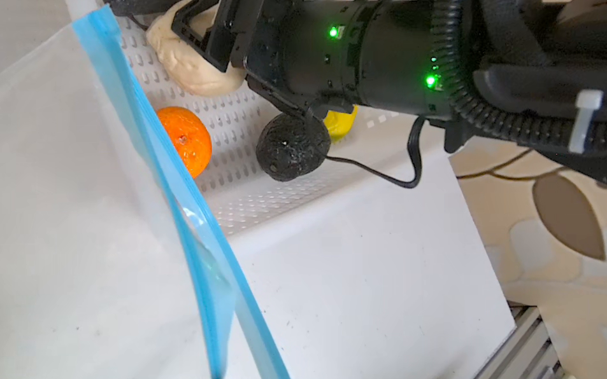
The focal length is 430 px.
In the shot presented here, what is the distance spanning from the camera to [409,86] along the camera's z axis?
0.725 feet

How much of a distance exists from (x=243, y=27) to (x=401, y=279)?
333 millimetres

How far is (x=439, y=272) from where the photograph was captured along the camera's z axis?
539 mm

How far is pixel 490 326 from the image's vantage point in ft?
1.901

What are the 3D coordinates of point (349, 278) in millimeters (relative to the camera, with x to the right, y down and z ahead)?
(41, 81, 444)

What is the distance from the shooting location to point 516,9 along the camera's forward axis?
0.608ft

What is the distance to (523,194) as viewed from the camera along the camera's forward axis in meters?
0.637

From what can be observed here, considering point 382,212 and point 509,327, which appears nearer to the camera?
point 382,212

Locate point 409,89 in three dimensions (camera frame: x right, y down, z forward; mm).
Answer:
(50, -46, 222)

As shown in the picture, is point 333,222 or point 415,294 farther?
point 415,294

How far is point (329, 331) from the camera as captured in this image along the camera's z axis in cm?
41.3

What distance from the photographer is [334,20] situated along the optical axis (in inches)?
9.61

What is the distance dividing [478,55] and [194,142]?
0.189 metres

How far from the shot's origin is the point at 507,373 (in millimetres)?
579

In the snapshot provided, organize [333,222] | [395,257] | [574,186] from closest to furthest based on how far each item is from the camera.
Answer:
[333,222] < [395,257] < [574,186]

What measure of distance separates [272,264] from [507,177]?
0.401 meters

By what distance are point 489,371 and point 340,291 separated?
237 mm
